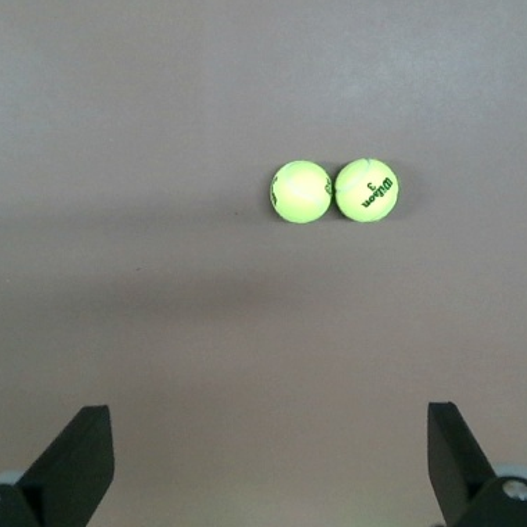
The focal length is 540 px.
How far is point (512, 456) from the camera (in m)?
0.68
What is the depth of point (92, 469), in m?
0.14
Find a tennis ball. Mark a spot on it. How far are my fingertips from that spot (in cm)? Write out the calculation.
Where the fingertips would meet: pixel (270, 413), depth ≈ 16.4 cm
Tennis ball: pixel (300, 185), depth ≈ 56.0 cm
Ahead = object depth - fingertip depth = 56.0 - 16.4 = 39.6 cm
Right of the fingertips ≈ 0.5 cm
Down from the fingertips ≈ -9.5 cm
Total distance = √(ahead² + right² + down²) = √(39.6² + 0.5² + (-9.5)²) = 40.7 cm
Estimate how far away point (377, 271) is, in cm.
63.7
